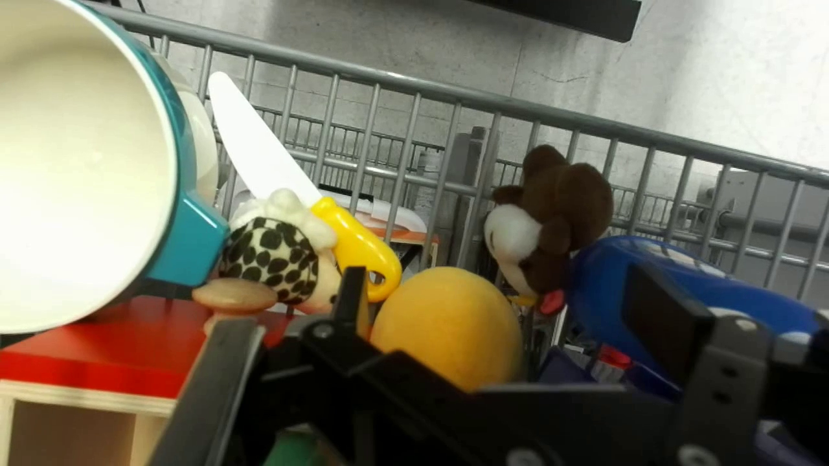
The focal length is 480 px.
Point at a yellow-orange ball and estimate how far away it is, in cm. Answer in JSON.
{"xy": [447, 323], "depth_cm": 19.5}
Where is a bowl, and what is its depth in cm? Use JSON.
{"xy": [78, 162], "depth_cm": 20.6}
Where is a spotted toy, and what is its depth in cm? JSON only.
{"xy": [269, 258], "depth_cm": 20.7}
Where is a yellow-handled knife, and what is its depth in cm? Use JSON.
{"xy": [356, 239], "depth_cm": 22.3}
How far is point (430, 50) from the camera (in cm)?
93.6
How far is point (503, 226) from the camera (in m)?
0.216
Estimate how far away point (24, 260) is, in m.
0.203
